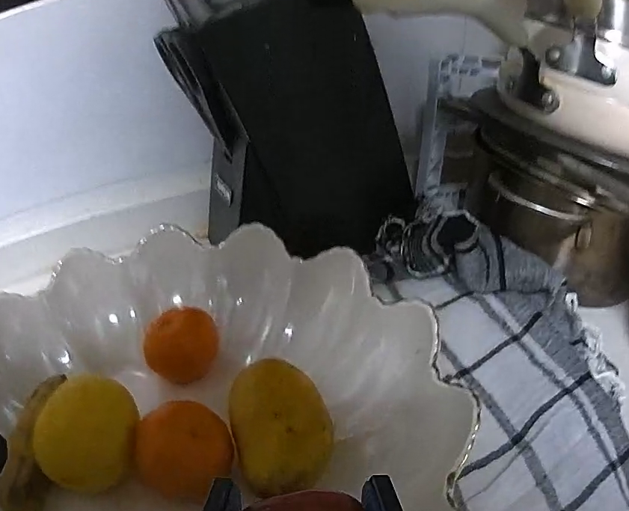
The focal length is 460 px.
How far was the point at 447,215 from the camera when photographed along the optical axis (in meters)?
0.359

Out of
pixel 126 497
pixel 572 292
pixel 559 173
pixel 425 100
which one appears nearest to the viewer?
pixel 126 497

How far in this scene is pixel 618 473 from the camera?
20.2cm

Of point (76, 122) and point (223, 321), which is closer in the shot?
point (223, 321)

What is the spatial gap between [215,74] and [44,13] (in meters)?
0.181

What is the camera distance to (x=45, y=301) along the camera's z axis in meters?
0.260

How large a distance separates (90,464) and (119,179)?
287 millimetres

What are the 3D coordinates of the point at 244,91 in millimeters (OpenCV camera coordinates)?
(-43, -107, 281)

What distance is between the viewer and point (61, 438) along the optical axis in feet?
0.584

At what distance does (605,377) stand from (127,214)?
16.29 inches

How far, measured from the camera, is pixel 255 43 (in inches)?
10.55

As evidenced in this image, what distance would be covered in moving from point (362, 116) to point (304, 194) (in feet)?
0.236

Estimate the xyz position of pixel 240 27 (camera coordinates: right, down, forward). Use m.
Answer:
(-0.043, -0.144, 0.260)

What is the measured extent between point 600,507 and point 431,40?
412 millimetres

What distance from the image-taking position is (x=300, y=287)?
0.895ft

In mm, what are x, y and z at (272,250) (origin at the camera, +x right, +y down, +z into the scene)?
(-26, -3, 286)

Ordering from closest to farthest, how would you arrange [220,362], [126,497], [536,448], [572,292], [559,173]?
[126,497] < [536,448] < [220,362] < [559,173] < [572,292]

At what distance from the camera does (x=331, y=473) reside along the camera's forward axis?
0.207 meters

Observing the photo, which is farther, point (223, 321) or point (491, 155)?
point (491, 155)

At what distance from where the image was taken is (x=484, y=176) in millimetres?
374

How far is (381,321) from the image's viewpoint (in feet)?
0.789

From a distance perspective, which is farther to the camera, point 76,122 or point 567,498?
point 76,122

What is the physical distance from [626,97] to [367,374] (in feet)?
0.909
